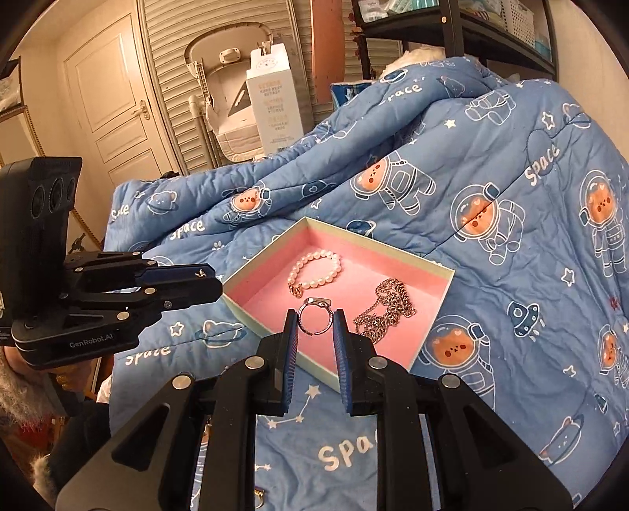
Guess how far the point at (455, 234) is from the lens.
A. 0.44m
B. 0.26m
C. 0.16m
B
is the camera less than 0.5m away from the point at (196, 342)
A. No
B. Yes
B
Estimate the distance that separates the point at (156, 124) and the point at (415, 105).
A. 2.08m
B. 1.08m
A
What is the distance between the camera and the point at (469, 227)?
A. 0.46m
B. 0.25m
B
